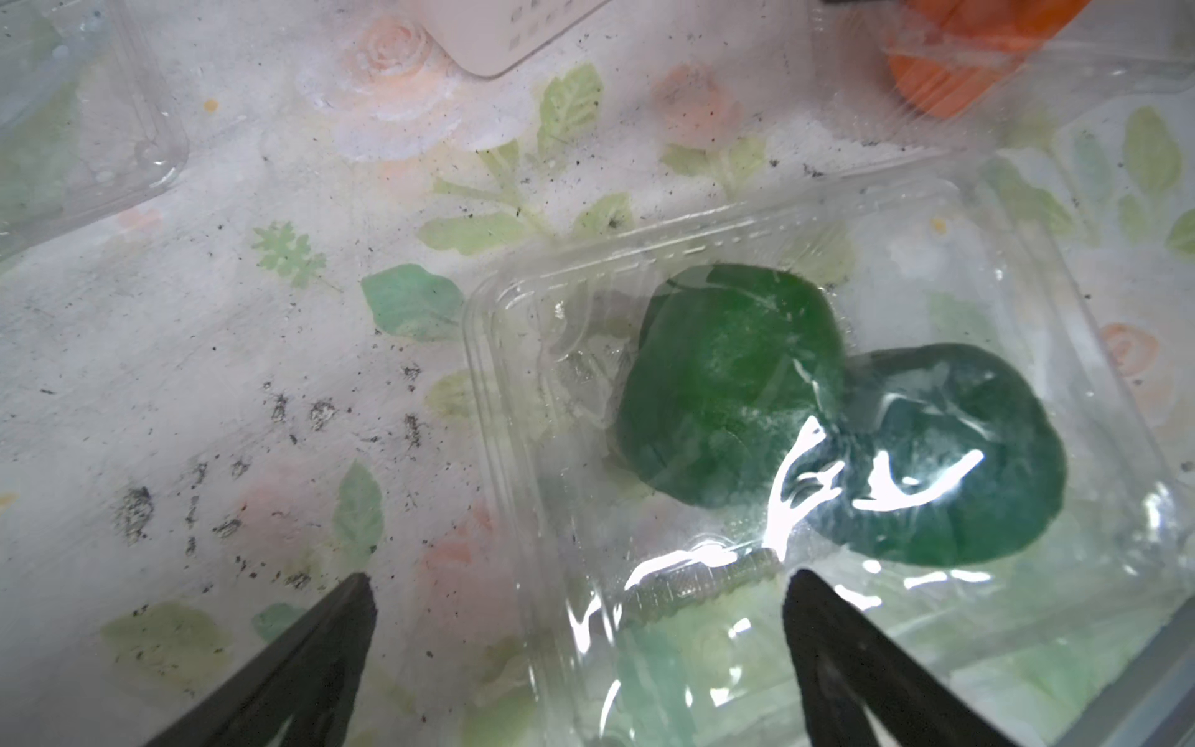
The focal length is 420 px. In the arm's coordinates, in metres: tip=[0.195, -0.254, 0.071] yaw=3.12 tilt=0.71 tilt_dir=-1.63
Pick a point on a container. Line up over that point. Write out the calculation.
Container: at (653, 579)
Where the gripper would land: (580, 549)
Offset right in the image ~ 0.027 m
Offset up in the image ~ -0.010 m
Image right, in the arm's axes = (cos(yaw), sin(yaw)) = (cos(3.12), sin(3.12)) = (-1.000, 0.022)
Image up, in the arm's axes = (-sin(yaw), cos(yaw)) = (-0.022, -1.000)
Move = offset right * image right + offset up * image up = 0.027 * (-1.000, 0.022) + (-0.010) * (-0.022, -1.000) = (-0.027, 0.011) m
Goal = tip + move = (0.195, -0.254) + (-0.027, 0.011) = (0.168, -0.243) m
Distance to move = sqrt((-0.027)**2 + 0.011**2) = 0.029 m
Lined up already (within 0.02 m)? 0.029 >= 0.02, so no
